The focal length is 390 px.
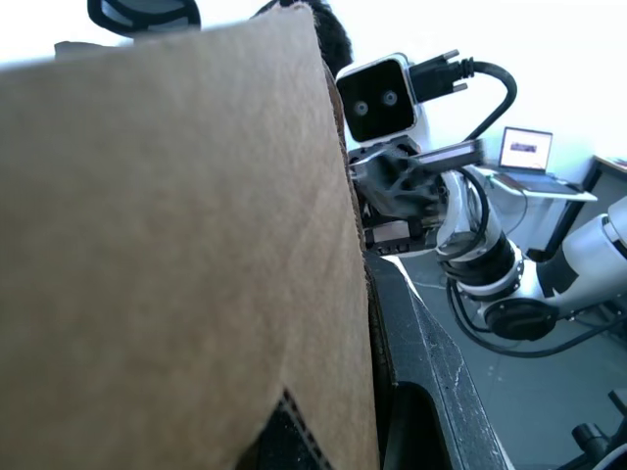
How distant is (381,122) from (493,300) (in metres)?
0.232

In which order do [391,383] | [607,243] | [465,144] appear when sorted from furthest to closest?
[607,243] > [465,144] > [391,383]

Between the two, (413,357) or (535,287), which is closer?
(413,357)

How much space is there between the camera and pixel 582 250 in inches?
13.06

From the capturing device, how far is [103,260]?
3.6 centimetres

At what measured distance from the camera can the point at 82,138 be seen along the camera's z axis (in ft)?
0.117

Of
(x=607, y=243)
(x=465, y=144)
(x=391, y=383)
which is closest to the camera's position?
(x=391, y=383)

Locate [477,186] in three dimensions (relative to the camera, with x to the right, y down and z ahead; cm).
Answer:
(12.2, -3.6, 28.4)

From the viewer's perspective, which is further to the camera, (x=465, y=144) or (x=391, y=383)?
(x=465, y=144)

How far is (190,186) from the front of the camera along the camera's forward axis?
0.043 meters

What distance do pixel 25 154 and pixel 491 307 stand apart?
15.71 inches

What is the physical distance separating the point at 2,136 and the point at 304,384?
4.5 cm

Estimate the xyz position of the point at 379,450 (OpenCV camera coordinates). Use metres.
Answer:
(0.011, 0.035, 0.062)

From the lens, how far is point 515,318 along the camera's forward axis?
36.4 centimetres

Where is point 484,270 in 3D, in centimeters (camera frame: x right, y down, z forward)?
(15.2, 3.1, 33.9)

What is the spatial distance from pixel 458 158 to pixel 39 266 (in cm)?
18.8

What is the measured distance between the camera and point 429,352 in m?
0.063

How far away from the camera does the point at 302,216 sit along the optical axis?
0.202ft

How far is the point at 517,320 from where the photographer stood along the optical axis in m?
0.365

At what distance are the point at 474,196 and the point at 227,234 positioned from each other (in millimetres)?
273

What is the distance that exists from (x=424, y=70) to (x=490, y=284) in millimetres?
221

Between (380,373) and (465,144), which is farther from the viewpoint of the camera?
(465,144)

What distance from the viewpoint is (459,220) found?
276 mm
